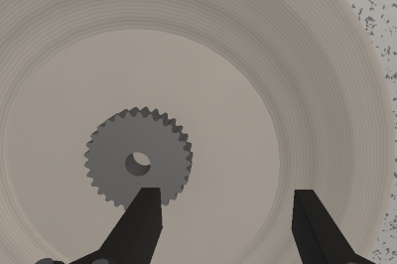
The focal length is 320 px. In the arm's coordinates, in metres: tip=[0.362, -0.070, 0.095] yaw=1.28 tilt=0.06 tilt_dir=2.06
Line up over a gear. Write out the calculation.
Gear: pixel (147, 140)
Where the gripper would land: (224, 176)
Gap right in the image ≈ -0.037 m
Gap up in the image ≈ 0.026 m
Image right, in the arm's axes = (cos(yaw), sin(yaw)) = (cos(1.28), sin(1.28)) = (0.287, 0.958)
Image up, in the arm's axes = (-sin(yaw), cos(yaw)) = (-0.958, 0.287)
Move = gap right × image right + gap up × image up = -0.037 × (0.287, 0.958) + 0.026 × (-0.958, 0.287) = (-0.036, -0.028) m
Target = tip + move = (0.362, -0.070) + (-0.036, -0.028) = (0.326, -0.098) m
Length of the move = √((-0.036)² + (-0.028)²) = 0.046 m
Lined up before moving (within 0.02 m)? 0.046 ≥ 0.02, so no
